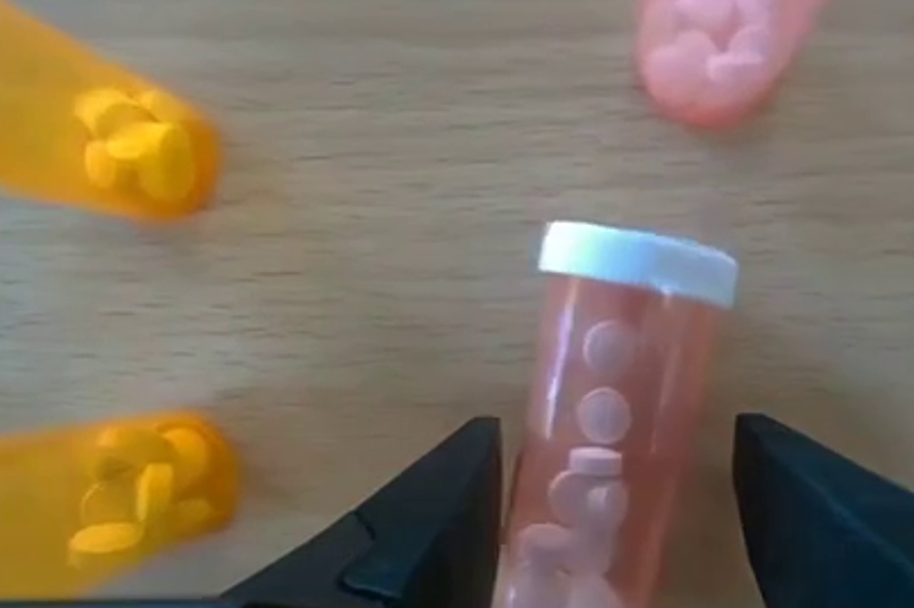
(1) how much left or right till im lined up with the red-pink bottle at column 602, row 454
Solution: 0.2 inches to the left
